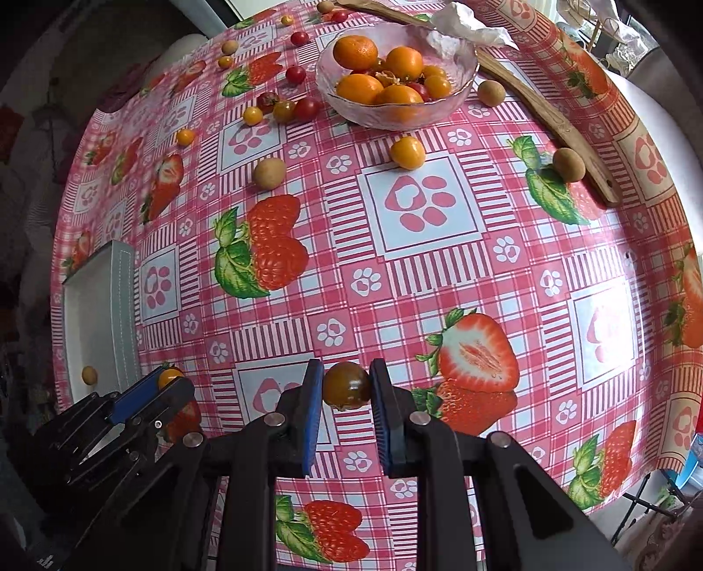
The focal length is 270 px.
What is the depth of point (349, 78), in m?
0.157
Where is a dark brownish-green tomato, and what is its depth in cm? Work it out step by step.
Location: (345, 383)
Edges: (346, 361), (346, 410)
Size in the image = 410 - 361 = 49 px
Actual size: about 2.2 cm
Distance = focal length * actual size / size in the image = 270 * 2.2 / 49 = 12.1 cm
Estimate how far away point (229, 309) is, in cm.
20.1
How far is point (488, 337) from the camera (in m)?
0.153
